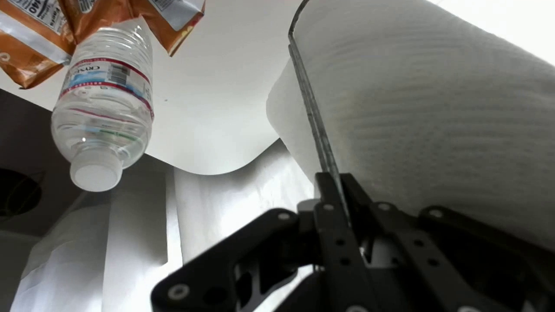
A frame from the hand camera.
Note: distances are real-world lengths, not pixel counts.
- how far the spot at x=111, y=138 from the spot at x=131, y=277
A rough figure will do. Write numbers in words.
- fifty centimetres
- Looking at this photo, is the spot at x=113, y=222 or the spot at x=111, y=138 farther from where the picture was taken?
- the spot at x=113, y=222
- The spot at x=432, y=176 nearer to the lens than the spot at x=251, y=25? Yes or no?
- yes
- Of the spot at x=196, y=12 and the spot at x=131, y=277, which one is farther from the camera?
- the spot at x=131, y=277
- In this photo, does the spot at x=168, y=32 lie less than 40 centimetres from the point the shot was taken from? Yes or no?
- yes
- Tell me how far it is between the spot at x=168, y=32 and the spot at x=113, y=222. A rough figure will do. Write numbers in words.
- fifty-two centimetres
